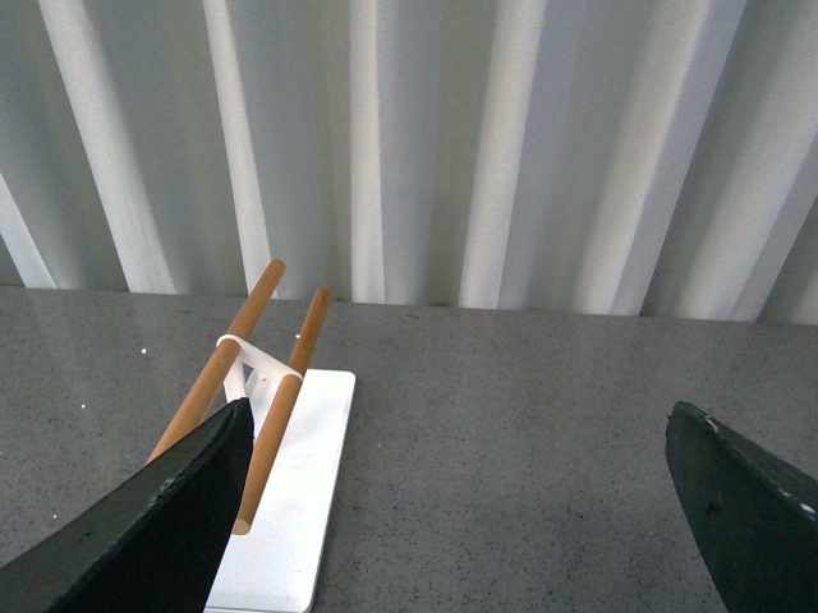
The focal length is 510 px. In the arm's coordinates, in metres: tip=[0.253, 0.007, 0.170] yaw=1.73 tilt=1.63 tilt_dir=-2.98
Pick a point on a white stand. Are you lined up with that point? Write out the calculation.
White stand: pixel (288, 510)
Going straight down, the gripper lands: below the image
Offset right in the image ≈ -0.098 m
Offset up in the image ≈ 0.209 m
Image right, in the arm's axes = (cos(yaw), sin(yaw)) = (cos(1.73), sin(1.73)) = (-0.159, 0.987)
Image up, in the arm's axes = (-sin(yaw), cos(yaw)) = (-0.987, -0.159)
Move = offset right · image right + offset up · image up = -0.098 · (-0.159, 0.987) + 0.209 · (-0.987, -0.159) = (-0.191, -0.130) m
Goal = tip + move = (0.253, 0.007) + (-0.191, -0.130) = (0.062, -0.123) m
Distance to move = √((-0.191)² + (-0.130)²) = 0.231 m
Lined up (within 0.02 m)? 0.231 ≥ 0.02, so no
